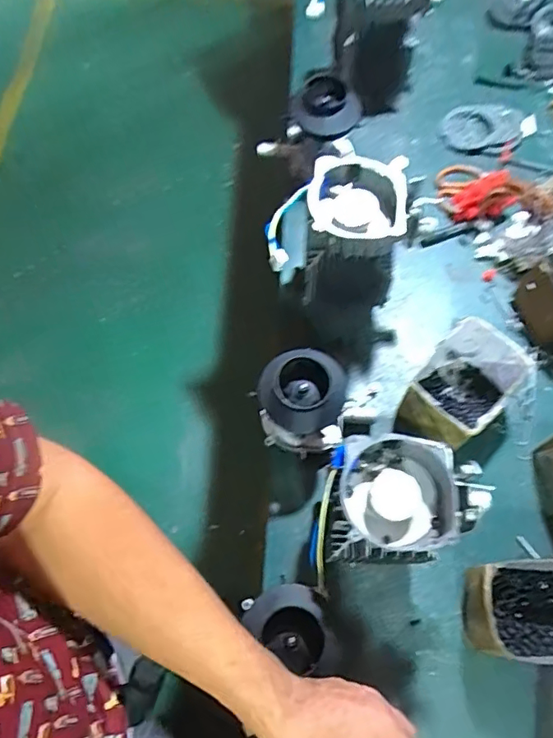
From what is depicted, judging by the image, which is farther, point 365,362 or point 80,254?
point 80,254

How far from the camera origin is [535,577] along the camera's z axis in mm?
658

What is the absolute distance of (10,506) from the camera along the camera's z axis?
0.307m

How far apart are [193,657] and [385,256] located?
558 mm

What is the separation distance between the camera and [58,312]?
1.725 m

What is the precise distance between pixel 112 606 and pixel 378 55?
3.181ft

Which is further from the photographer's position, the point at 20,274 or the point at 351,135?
the point at 20,274

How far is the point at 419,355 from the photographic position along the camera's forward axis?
0.824m

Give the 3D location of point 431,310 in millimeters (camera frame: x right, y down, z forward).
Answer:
(252, -94, 872)

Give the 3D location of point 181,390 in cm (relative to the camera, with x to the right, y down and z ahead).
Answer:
(-27.8, 6.7, 160.0)

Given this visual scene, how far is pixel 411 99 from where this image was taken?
1.061m

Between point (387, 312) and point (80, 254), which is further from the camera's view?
point (80, 254)

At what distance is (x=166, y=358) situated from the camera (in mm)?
1649

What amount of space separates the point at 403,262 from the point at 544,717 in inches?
26.18

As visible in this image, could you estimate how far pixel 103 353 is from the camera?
1.696 meters

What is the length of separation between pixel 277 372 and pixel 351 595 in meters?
0.302

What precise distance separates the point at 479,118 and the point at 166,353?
41.27 inches

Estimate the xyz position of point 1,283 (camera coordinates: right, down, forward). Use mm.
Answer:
(-844, -260, 1724)

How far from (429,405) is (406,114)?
623 mm

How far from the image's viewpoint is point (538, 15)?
1.057 metres

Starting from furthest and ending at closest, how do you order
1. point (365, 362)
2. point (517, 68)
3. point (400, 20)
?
1. point (517, 68)
2. point (400, 20)
3. point (365, 362)

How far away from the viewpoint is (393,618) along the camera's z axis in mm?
668

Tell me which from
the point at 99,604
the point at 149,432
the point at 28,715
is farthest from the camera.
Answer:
the point at 149,432
